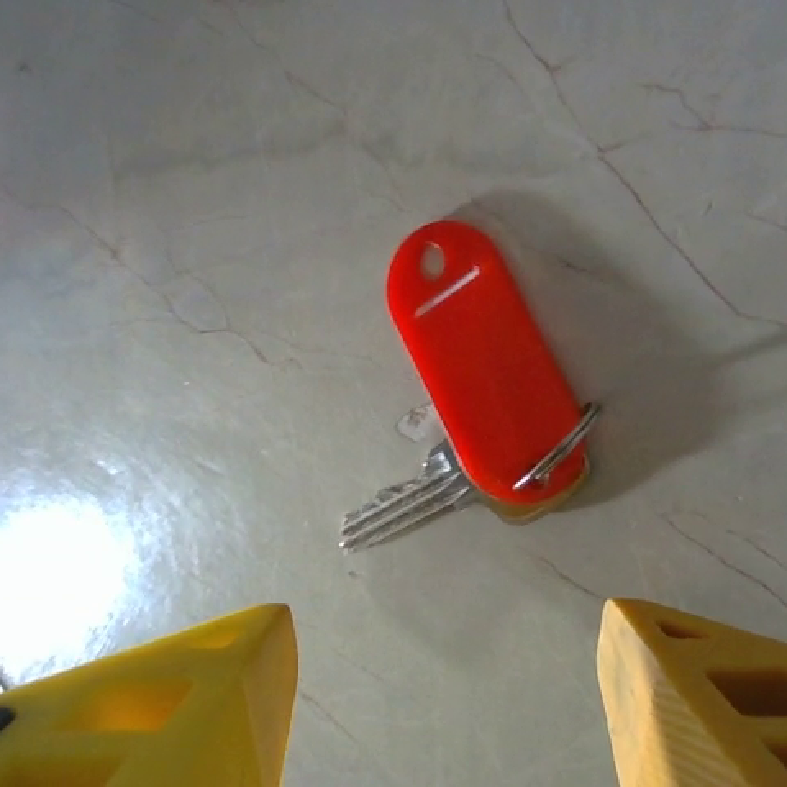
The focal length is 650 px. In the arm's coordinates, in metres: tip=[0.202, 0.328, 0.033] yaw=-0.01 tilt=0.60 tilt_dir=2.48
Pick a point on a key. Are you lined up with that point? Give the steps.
Key: at (484, 381)
Where the gripper would land if it went straight down: (504, 584)
Offset right in the image ≈ 0.000 m
Offset up in the image ≈ 0.036 m
Image right, in the arm's axes = (cos(yaw), sin(yaw)) = (cos(-0.01), sin(-0.01)) = (1.000, -0.010)
Image up, in the arm's axes = (-sin(yaw), cos(yaw)) = (0.010, 1.000)
Move = offset right × image right + offset up × image up = 0.000 × (1.000, -0.010) + 0.036 × (0.010, 1.000) = (0.000, 0.036) m
Target = tip + move = (0.202, 0.328) + (0.000, 0.036) = (0.202, 0.364) m
Length of the move = √(0.000² + 0.036²) = 0.036 m
Lined up (within 0.02 m)? 0.036 ≥ 0.02, so no
